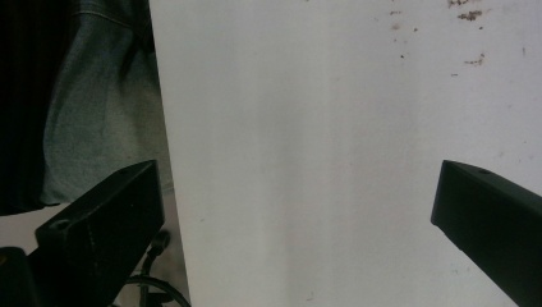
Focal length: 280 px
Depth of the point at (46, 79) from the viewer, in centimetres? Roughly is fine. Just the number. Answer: 28
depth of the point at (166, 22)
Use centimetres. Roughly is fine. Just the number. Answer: 21
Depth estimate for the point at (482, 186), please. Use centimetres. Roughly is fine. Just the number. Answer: 8
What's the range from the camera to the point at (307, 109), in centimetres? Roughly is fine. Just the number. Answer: 21
